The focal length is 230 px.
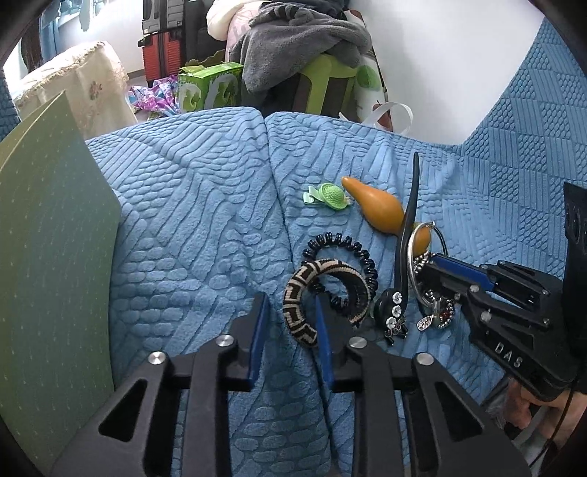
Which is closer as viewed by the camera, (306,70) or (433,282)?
(433,282)

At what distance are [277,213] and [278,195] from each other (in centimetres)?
1.8

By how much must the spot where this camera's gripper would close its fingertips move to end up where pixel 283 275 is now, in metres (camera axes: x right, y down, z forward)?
(-0.004, -0.015, 0.005)

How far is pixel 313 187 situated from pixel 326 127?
10.6 centimetres

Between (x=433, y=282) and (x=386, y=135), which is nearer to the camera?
(x=433, y=282)

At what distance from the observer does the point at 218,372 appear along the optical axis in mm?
62

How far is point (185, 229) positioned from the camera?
144 millimetres

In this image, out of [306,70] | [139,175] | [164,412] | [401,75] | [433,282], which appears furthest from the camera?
[401,75]

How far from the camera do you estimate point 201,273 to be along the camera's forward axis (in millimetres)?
130

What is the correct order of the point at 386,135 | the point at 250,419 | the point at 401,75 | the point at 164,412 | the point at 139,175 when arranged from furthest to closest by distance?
the point at 401,75 → the point at 386,135 → the point at 139,175 → the point at 250,419 → the point at 164,412

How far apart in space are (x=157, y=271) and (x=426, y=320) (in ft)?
0.610

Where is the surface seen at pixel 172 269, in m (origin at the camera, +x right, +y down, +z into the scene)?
(-0.075, 0.017, 0.129)

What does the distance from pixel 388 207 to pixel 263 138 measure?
0.130m

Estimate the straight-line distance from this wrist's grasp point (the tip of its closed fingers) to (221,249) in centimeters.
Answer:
5.4

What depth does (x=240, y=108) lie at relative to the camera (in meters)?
0.232

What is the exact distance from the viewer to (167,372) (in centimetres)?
6.0

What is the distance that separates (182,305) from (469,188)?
0.398 meters

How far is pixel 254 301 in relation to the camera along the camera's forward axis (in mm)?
112

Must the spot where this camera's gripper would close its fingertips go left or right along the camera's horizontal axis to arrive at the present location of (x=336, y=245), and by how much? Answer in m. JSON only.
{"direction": "right", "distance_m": 0.032}

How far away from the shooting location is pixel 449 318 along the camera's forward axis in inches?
5.29

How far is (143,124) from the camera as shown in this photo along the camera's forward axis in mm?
206

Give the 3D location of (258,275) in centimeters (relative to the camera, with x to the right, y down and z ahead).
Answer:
(-1.9, 2.0, 13.4)

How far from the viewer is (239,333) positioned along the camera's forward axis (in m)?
0.086

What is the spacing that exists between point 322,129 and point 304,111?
1.271 feet

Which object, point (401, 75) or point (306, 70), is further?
point (401, 75)

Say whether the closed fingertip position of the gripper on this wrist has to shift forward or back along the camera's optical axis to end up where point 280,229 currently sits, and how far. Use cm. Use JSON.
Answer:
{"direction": "forward", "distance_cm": 2.1}

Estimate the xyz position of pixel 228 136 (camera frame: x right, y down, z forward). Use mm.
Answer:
(-61, -104, 199)
